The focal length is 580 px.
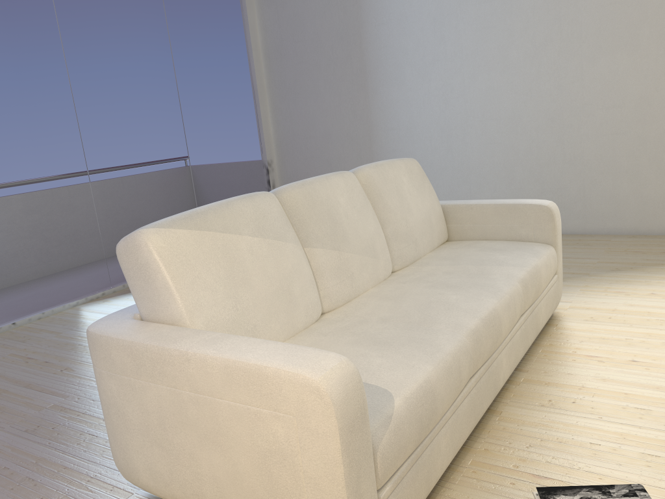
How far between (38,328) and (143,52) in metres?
2.28

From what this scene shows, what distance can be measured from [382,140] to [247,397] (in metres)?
4.19

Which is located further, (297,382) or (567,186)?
(567,186)

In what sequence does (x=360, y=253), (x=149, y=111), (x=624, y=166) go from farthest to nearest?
(x=149, y=111) > (x=624, y=166) > (x=360, y=253)

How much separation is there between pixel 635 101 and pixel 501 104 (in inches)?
37.5

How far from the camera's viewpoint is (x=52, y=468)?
2.02 m

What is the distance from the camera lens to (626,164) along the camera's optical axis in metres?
4.22

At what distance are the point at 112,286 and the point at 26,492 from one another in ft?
8.68

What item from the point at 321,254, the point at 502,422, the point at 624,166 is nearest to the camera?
the point at 502,422

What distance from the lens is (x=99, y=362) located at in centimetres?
164

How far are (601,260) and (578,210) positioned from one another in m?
0.84

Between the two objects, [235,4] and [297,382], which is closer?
[297,382]

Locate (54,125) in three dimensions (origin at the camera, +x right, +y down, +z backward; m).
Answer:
(-1.92, -0.85, -3.97)

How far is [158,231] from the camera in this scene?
1.65 m

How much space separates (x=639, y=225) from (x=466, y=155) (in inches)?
56.2

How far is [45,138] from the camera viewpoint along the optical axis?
3923 mm

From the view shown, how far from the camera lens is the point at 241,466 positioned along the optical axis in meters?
1.39

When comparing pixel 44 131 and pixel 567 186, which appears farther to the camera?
pixel 567 186

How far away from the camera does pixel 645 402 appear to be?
6.58 ft

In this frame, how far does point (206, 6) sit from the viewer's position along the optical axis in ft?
16.8

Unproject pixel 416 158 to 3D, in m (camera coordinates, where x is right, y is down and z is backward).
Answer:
(0.74, -0.80, -5.10)

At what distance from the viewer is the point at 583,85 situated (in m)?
4.25

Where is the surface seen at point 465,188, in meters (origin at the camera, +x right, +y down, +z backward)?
(1.14, -0.52, -4.92)
